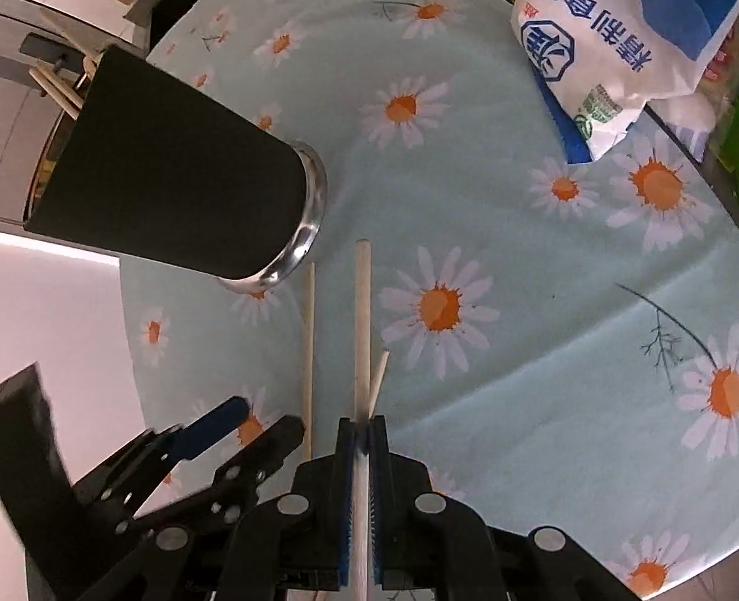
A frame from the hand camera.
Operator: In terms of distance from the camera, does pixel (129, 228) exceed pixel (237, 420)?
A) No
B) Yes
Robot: A) No
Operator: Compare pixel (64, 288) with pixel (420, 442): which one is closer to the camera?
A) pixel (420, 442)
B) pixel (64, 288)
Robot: A) pixel (420, 442)
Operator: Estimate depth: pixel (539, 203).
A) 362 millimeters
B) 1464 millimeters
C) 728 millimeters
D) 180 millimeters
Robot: D) 180 millimeters
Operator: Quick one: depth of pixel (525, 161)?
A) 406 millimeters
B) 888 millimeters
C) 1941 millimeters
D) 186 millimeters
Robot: D) 186 millimeters
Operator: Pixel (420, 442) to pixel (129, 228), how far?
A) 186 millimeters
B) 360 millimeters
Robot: A) 186 millimeters
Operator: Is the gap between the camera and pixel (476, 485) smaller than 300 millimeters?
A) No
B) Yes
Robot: B) Yes
